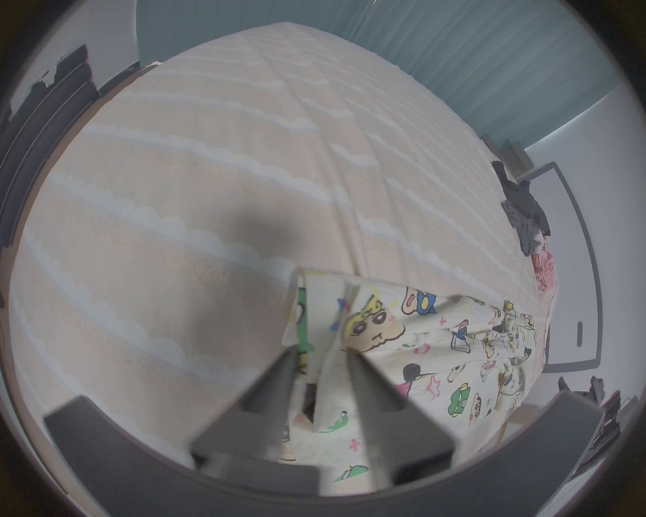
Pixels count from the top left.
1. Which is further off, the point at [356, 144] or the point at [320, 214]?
It's the point at [356, 144].
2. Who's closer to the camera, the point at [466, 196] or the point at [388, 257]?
Pretty sure it's the point at [388, 257].
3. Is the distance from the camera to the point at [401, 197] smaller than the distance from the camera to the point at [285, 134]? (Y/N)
N.
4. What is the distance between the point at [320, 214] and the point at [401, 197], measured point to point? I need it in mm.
Somewhere around 112 mm.
